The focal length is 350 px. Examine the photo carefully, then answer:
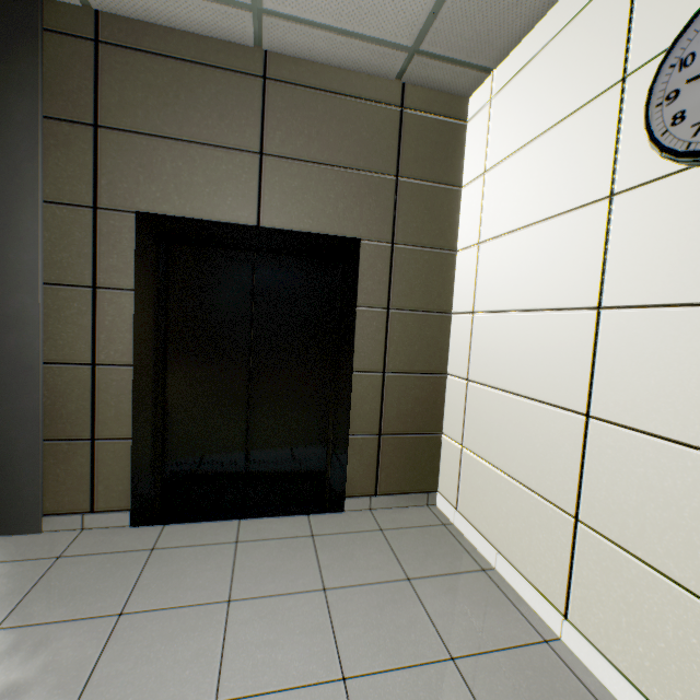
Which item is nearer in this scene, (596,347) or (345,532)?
(596,347)

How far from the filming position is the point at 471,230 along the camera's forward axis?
2.63 meters

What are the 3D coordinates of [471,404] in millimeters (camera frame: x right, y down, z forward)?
(885, 393, 2539)

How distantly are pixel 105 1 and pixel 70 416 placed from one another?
2.53 m

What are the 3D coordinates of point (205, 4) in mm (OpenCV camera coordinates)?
(-852, -2030, 2059)

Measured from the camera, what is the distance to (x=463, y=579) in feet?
6.84

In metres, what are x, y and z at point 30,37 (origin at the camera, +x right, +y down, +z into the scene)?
(-1.87, -1.83, 2.05)

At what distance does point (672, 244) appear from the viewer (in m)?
1.32

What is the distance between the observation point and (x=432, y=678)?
148 cm

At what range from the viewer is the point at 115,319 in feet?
7.54

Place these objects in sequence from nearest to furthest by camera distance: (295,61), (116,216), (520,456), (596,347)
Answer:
(596,347) < (520,456) < (116,216) < (295,61)

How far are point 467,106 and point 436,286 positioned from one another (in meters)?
1.42

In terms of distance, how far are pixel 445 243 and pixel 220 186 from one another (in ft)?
5.64

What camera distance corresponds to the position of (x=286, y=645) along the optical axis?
159 cm

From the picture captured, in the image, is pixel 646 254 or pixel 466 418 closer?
pixel 646 254

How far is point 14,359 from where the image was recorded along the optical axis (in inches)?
85.0

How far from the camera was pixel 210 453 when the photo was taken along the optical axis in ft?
8.59

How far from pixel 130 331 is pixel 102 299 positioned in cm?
26

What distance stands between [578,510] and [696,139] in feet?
5.11

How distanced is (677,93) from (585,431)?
1.36m

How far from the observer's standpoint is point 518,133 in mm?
2172

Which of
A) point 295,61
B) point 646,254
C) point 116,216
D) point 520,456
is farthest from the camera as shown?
point 295,61

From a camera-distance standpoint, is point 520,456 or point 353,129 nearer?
point 520,456
